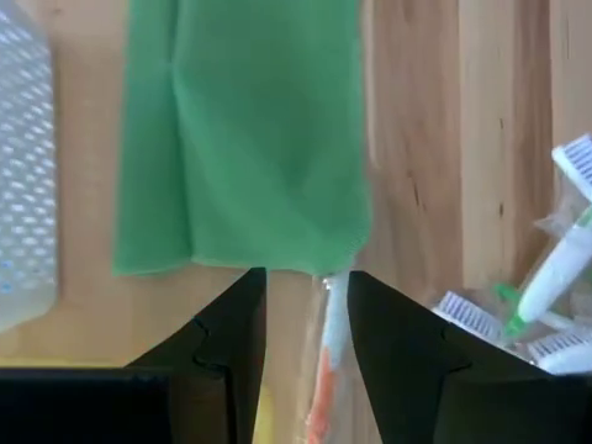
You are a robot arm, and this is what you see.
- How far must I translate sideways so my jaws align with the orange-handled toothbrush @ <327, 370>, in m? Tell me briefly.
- My estimate is 0.018 m to the right.
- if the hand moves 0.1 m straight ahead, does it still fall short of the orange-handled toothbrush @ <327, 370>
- no
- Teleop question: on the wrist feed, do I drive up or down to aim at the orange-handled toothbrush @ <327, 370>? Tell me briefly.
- Needs to go down.
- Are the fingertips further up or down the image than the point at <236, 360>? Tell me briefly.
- The fingertips are further up in the image.
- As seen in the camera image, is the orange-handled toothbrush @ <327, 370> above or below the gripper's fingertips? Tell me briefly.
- In the camera image, the orange-handled toothbrush @ <327, 370> is below the gripper's fingertips.
